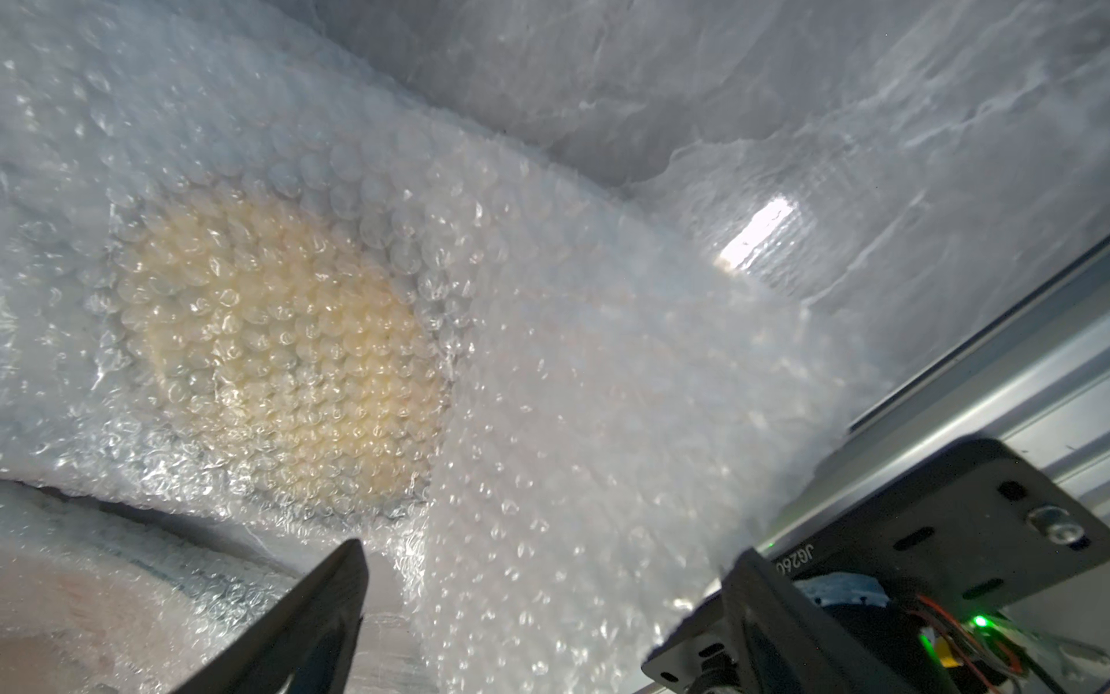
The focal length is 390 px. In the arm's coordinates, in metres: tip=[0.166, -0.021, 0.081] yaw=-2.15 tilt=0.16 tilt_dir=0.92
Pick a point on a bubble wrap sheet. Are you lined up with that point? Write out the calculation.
Bubble wrap sheet: at (341, 324)
Spot straight below the gripper: (576, 390)
Offset right in the image ≈ -0.087 m
Offset up in the image ≈ 0.028 m
Image right, in the arm's axes = (cos(yaw), sin(yaw)) = (cos(-2.15), sin(-2.15)) = (-0.547, -0.837)
Image up, in the arm's axes = (-sin(yaw), cos(yaw)) = (0.837, -0.547)
Move = offset right * image right + offset up * image up = -0.087 * (-0.547, -0.837) + 0.028 * (0.837, -0.547) = (0.071, 0.058) m
New position = tip + move = (0.166, -0.021) + (0.071, 0.058) = (0.237, 0.037) m
Length of the move = sqrt(0.071^2 + 0.058^2) = 0.092 m
Lined up (within 0.02 m)? 0.092 >= 0.02, so no
